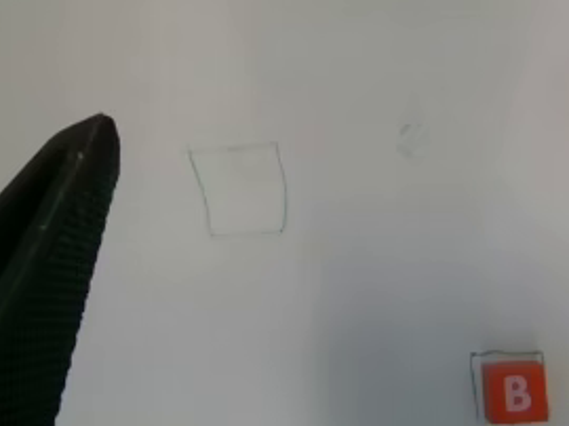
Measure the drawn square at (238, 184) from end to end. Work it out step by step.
Real size ≈ 4.8 cm
Endpoints: (235, 146), (243, 232)
Apparent size = √((243 − 235)² + (232 − 146)²) = 86 px
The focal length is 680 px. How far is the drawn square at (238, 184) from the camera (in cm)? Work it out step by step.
Depth = focal length × real size ÷ apparent size = 680 × 4.8 ÷ 86 = 38.0 cm
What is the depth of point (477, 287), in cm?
37.1
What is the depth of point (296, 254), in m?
0.372
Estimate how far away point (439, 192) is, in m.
0.378
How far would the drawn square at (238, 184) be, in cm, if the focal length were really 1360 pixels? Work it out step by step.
Depth = focal length × real size ÷ apparent size = 1360 × 4.8 ÷ 86 = 75.9 cm
